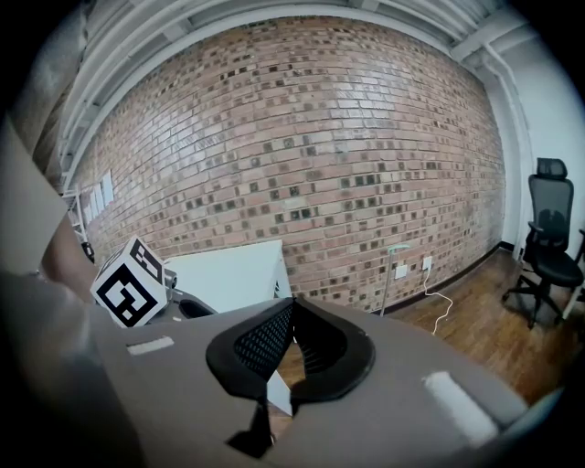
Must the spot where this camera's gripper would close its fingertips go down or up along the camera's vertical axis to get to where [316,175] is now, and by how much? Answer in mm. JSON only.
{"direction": "up", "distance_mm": 317}

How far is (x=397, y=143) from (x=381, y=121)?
0.505ft

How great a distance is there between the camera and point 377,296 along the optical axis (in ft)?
2.690

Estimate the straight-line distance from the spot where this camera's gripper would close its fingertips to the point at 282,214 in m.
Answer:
0.599

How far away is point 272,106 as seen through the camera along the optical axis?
0.556 metres

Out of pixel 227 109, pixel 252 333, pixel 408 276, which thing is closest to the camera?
pixel 252 333

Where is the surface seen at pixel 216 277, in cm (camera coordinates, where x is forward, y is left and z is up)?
(43.3, 28.0, -16.8)

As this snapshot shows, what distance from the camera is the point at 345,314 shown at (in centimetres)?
7.7

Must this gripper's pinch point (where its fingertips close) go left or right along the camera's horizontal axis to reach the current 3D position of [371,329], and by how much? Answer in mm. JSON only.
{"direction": "right", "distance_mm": 47}

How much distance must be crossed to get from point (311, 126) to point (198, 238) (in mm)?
866

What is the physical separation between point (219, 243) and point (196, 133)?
25.29 inches

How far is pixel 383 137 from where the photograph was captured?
590 millimetres

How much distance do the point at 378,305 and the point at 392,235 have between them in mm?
537

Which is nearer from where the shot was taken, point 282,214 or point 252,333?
point 252,333

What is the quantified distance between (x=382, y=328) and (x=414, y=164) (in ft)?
3.172

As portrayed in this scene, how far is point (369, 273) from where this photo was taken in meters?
0.774

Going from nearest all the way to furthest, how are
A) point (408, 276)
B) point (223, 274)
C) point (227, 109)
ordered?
1. point (223, 274)
2. point (227, 109)
3. point (408, 276)

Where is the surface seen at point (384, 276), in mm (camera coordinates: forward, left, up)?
(782, -577, -304)

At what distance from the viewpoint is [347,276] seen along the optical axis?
77.6 cm

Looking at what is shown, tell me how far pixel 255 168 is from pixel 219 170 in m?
0.195

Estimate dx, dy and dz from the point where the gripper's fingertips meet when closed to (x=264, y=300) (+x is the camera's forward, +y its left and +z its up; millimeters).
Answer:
(180, 63, -106)

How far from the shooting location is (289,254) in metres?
0.738

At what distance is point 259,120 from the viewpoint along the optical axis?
1.883 feet

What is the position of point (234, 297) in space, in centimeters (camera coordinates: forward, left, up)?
(31.4, 15.6, -17.3)

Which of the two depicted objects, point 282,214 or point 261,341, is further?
point 282,214

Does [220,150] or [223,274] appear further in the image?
[220,150]

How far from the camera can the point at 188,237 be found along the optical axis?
71.4cm
